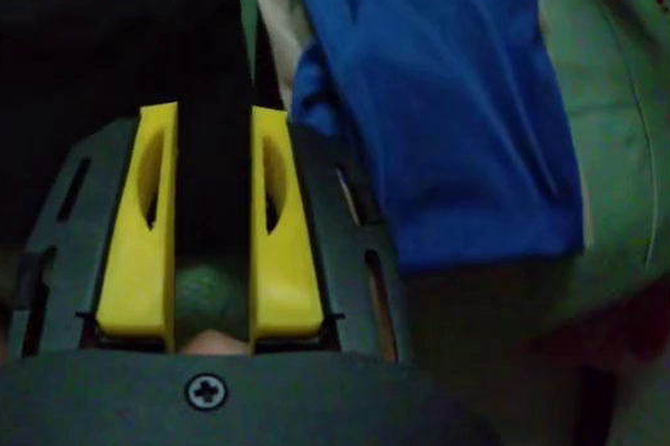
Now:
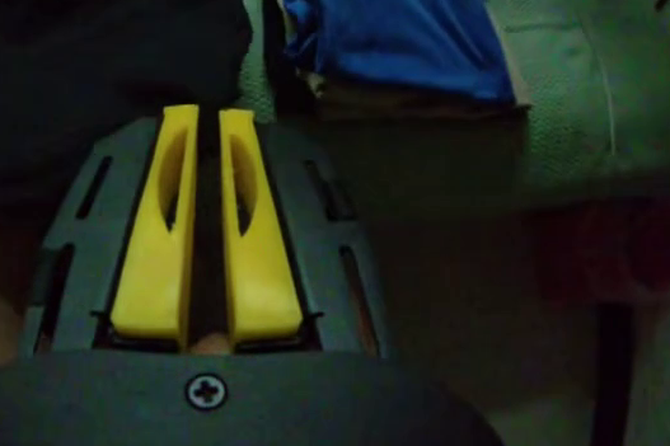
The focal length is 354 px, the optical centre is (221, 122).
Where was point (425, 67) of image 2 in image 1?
[491, 220]
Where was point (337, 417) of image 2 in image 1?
on the gripper
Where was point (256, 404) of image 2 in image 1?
on the gripper
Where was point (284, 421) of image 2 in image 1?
on the gripper
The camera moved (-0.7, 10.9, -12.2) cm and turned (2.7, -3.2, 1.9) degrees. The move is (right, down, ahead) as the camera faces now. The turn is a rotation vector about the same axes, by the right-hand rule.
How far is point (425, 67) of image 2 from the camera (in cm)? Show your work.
Match in image 1: (491, 220)
Lens distortion: too large to triangulate
Depth ≈ 28.1 cm
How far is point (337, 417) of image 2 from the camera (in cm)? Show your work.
Match in image 1: it moves with the camera, so can't triangulate
Depth ≈ 4.1 cm
